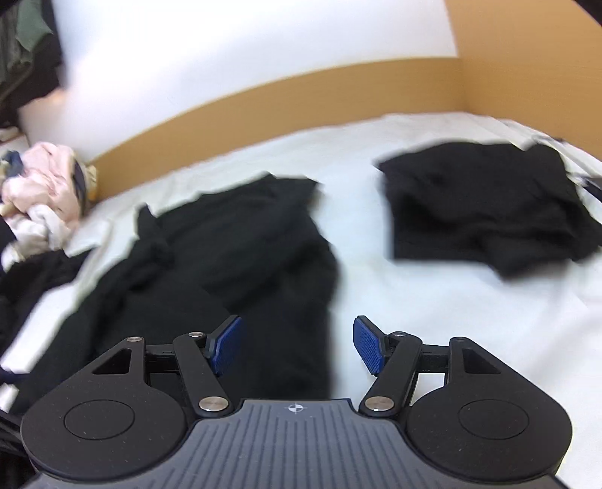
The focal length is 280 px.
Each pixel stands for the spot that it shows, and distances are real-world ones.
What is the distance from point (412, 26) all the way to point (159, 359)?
3.473 ft

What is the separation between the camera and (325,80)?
795 mm

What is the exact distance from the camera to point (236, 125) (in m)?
0.921

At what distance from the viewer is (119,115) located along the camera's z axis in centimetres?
94.9

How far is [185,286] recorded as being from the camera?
0.282 m

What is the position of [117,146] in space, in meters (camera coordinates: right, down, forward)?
(-0.798, -0.487, 1.010)

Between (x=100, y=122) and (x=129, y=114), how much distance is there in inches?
7.61

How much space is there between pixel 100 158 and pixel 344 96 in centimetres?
110.9

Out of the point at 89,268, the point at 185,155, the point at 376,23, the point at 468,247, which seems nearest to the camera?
the point at 468,247

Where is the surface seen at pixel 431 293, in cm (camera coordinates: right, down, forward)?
(10.4, 2.9, 20.2)

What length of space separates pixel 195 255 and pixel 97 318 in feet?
0.479

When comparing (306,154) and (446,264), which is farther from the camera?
(306,154)

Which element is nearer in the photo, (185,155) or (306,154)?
(306,154)

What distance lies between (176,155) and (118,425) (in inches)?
45.36

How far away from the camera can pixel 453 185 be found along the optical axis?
257 millimetres

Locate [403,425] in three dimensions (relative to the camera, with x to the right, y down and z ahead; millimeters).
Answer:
(23, 36, 49)

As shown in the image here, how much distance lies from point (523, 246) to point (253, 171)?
2.030 ft

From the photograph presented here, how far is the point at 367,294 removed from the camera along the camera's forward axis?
0.734 ft

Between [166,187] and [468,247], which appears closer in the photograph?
[468,247]

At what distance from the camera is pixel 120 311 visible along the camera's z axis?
0.899 feet

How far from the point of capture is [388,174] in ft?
0.995

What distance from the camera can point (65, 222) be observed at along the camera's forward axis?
797mm

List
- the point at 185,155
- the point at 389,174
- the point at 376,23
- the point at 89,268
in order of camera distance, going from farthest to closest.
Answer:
the point at 185,155, the point at 376,23, the point at 89,268, the point at 389,174
